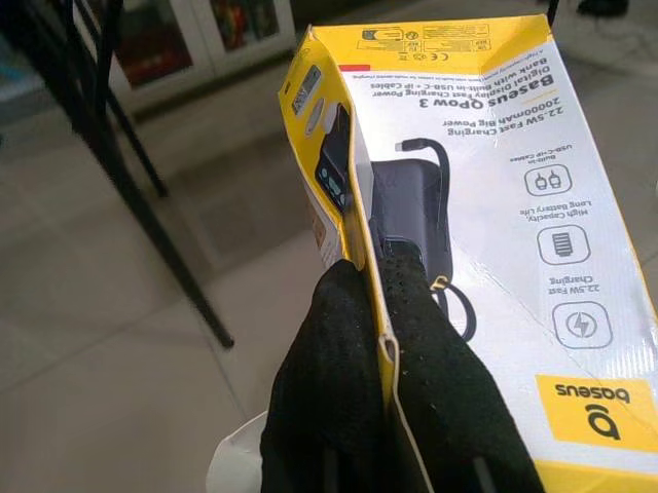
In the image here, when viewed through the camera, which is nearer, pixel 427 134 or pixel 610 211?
pixel 610 211

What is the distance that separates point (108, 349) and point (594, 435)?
0.996 metres

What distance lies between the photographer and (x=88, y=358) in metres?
0.893

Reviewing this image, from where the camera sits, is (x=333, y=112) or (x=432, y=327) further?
(x=333, y=112)

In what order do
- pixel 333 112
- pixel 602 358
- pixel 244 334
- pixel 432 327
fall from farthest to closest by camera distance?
1. pixel 244 334
2. pixel 333 112
3. pixel 602 358
4. pixel 432 327

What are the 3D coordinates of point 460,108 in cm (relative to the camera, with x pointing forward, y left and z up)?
(14.4, -4.4, 4.8)

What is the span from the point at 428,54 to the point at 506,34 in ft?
0.098

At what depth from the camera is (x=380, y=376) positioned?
0.062m

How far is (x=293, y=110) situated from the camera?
146 millimetres

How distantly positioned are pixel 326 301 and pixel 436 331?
19 mm

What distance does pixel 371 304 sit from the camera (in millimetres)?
73

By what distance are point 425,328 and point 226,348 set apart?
865 mm

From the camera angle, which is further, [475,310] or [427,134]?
[427,134]

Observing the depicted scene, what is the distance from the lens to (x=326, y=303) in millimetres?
70

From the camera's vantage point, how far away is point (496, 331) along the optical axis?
10.3 centimetres

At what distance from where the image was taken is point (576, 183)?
0.116 metres

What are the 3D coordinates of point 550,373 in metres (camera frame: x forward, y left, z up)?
(0.095, -0.050, -0.029)

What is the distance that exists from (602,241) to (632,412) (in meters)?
0.041

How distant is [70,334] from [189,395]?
34.2cm

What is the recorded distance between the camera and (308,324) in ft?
0.227

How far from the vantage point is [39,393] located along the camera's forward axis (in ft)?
2.820

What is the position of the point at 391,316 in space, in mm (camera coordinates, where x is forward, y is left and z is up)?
(68, -10, -11)

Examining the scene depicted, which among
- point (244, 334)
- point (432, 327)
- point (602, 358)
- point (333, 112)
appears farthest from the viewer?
point (244, 334)
